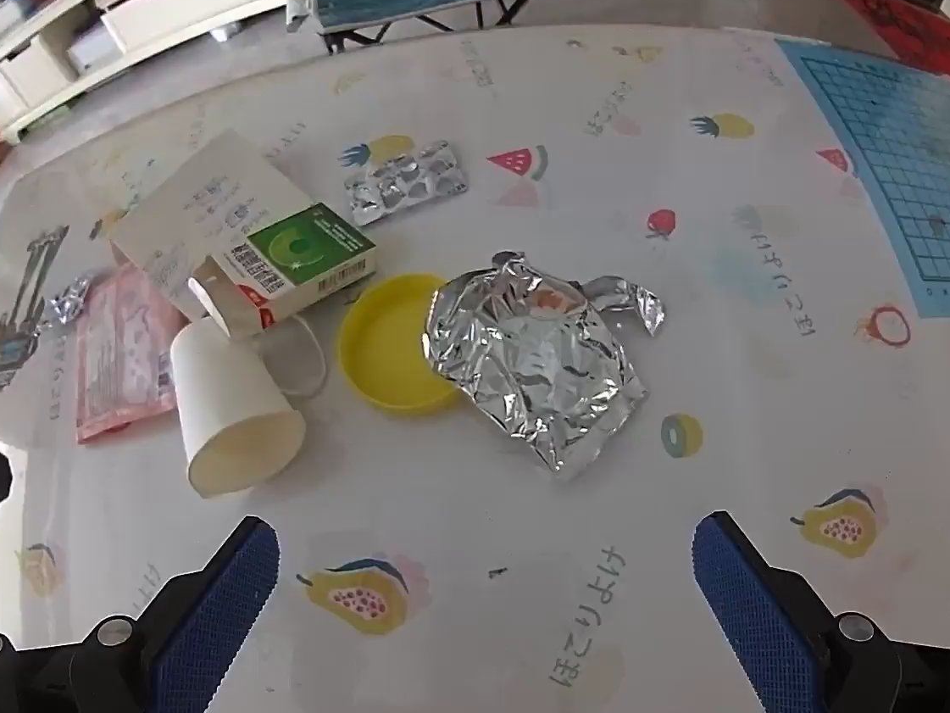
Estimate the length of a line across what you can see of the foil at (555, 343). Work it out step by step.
True size ≈ 11.8 cm
Edge pixels: (470, 272), (633, 408)
Apparent size = sqrt((633 - 470)^2 + (408 - 272)^2) = 212 px
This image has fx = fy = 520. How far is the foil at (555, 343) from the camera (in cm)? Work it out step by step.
Depth = focal length * true size / apparent size = 520 * 11.8 / 212 = 28.9 cm
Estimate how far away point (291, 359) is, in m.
0.325
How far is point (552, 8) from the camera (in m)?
1.147
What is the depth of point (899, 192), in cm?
34.4
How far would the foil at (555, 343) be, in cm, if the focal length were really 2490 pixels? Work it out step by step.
Depth = focal length * true size / apparent size = 2490 * 11.8 / 212 = 138.6 cm
